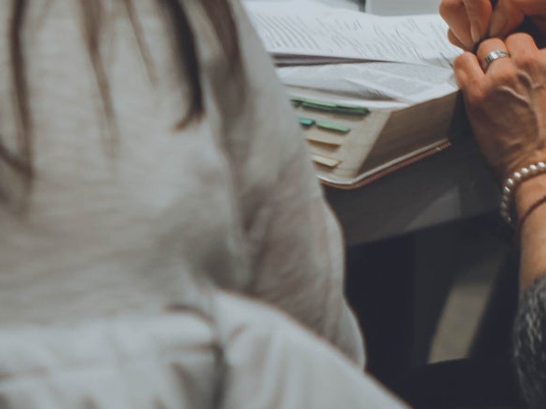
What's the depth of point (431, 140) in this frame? 1.67 meters
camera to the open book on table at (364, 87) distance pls 1.64 meters
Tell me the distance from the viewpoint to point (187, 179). 1.24 meters
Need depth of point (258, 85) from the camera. 1.30 meters
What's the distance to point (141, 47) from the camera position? 1.25 meters
